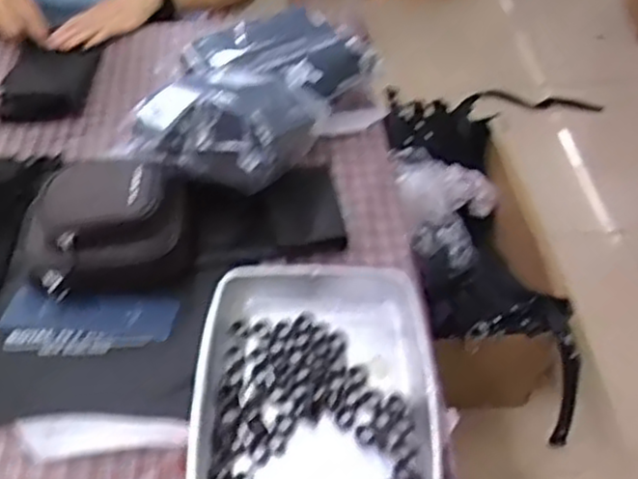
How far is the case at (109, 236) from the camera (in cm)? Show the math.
Edge pixels: (25, 236), (194, 236)
True span ~ 17.6 cm
Span in pixels = 194 - 25 = 169 px
Focal length ~ 730 px
Depth = focal length * true span / span in pixels = 730 * 17.6 / 169 = 76.0 cm
